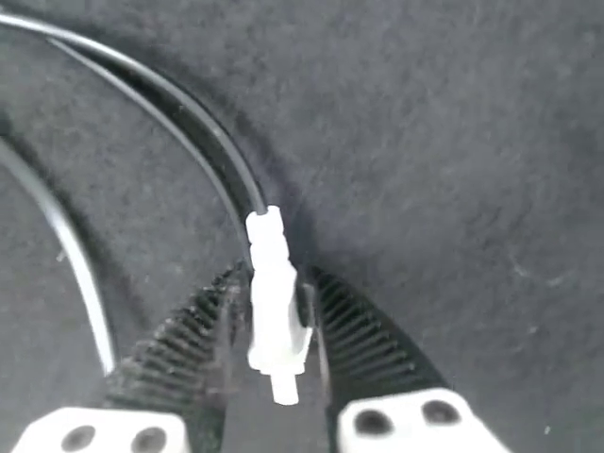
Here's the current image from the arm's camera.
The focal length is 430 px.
What depth does the camera see pixel 506,24 at?
A: 9.7 centimetres B: 2.9 centimetres C: 1.6 centimetres D: 5.3 centimetres
Answer:
A
the depth at pixel 347,438?
A: 11.0 centimetres B: 7.2 centimetres
Answer:
B
Measure how much further back pixel 83,300 is relative to pixel 135,111. (in cm)
Answer:
2.3 centimetres
What distance is pixel 180,41 from the camera at?
A: 21.0 centimetres B: 9.8 centimetres C: 4.6 centimetres D: 44.7 centimetres
Answer:
B
Range to pixel 562,339?
A: 13.3 centimetres B: 28.4 centimetres
Answer:
A
the depth at pixel 388,34?
A: 21.3 centimetres B: 9.8 centimetres C: 4.5 centimetres
Answer:
B
